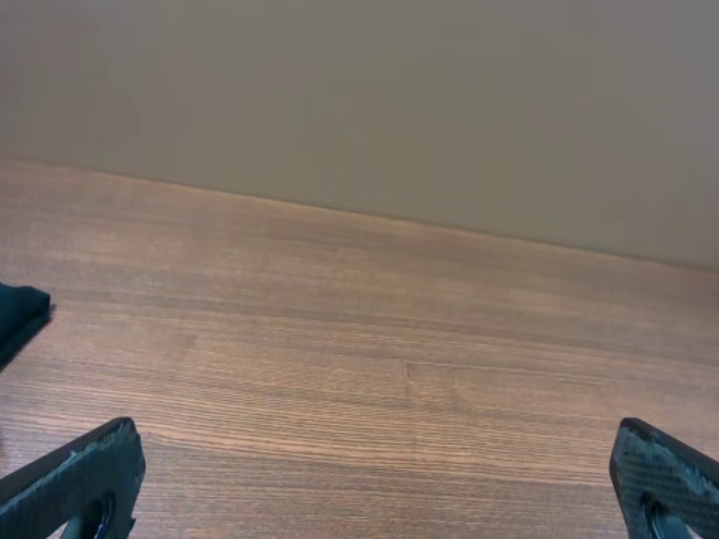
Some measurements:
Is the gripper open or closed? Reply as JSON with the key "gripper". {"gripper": "open"}
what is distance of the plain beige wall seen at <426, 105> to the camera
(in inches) 21.7
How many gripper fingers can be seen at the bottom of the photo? Two gripper fingers can be seen.
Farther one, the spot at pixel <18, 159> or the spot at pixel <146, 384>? spot at pixel <18, 159>
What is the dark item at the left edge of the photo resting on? It is resting on the brown wood-grain surface.
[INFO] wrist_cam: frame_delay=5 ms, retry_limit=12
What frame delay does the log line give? The log line gives a frame delay of 5 ms.
